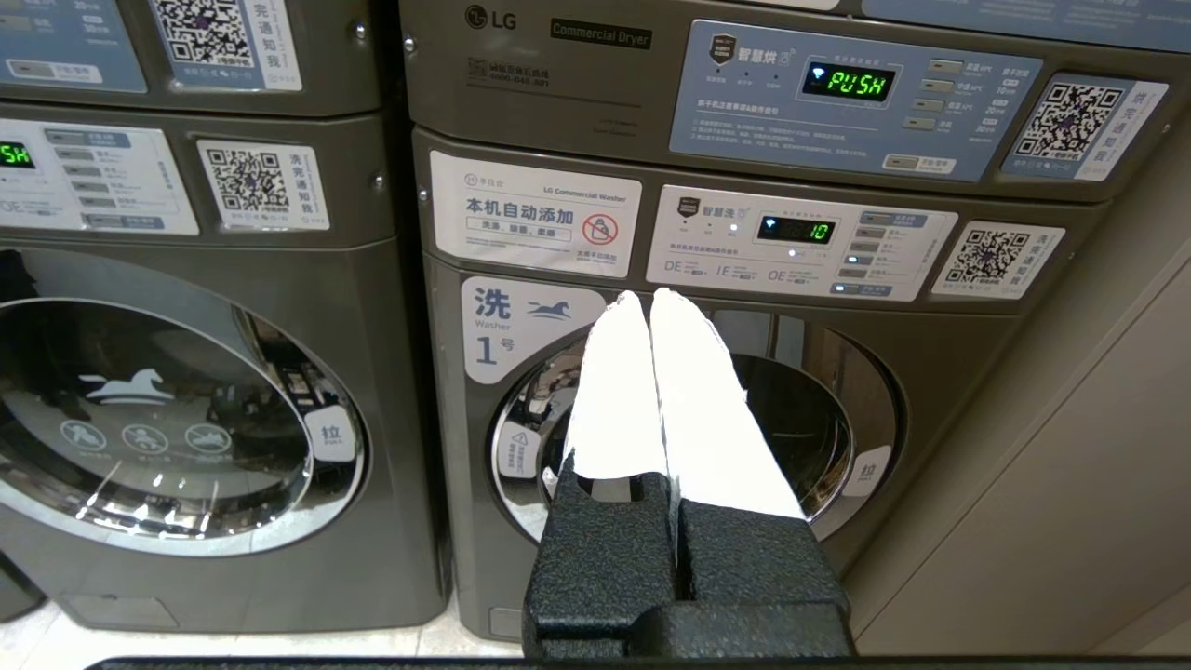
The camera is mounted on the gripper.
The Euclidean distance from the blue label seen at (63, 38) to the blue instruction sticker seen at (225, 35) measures 0.12 m.
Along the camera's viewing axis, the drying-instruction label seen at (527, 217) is 0.56 m out.
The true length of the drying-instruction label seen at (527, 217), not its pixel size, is 0.19 m.
